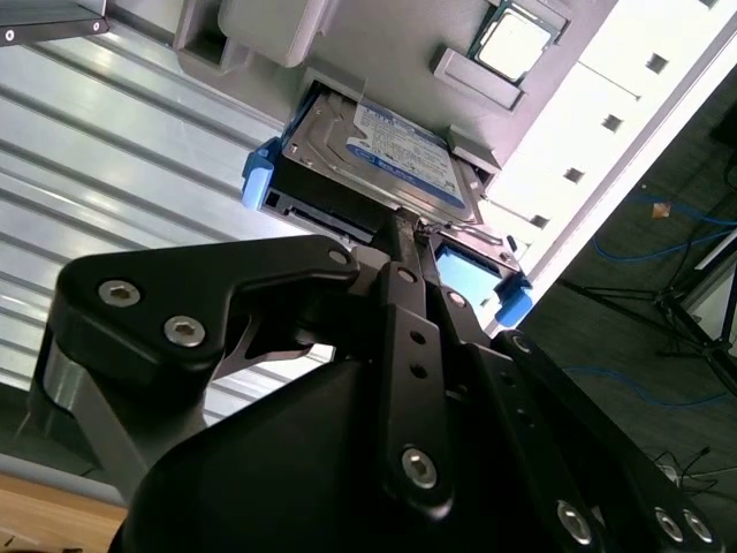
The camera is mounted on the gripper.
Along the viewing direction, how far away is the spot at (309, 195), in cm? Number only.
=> 16.4
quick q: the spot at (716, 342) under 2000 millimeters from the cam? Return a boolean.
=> True
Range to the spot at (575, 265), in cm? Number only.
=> 125.2
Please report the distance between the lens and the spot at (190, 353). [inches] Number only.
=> 2.7
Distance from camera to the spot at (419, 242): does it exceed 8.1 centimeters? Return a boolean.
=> True
